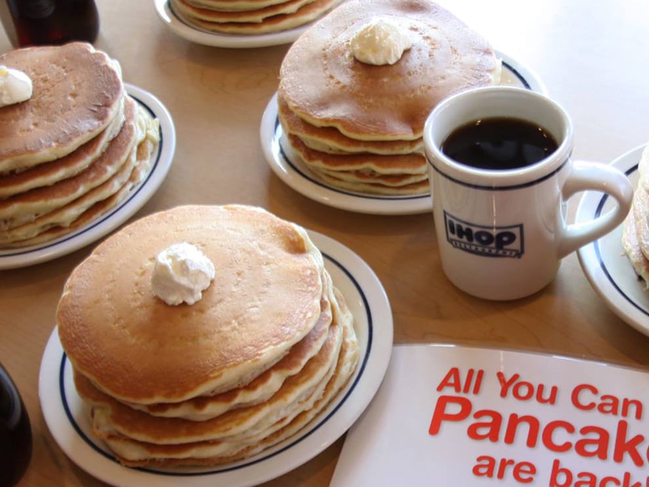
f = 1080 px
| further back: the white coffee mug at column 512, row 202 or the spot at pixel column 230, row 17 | spot at pixel column 230, row 17 |
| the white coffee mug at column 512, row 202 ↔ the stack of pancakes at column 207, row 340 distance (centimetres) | 17.4 |
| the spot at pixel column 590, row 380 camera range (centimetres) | 59.1 |
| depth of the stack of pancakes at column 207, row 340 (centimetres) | 54.2 |
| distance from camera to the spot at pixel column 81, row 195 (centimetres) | 67.9 |
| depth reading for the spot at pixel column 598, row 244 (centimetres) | 64.6 |
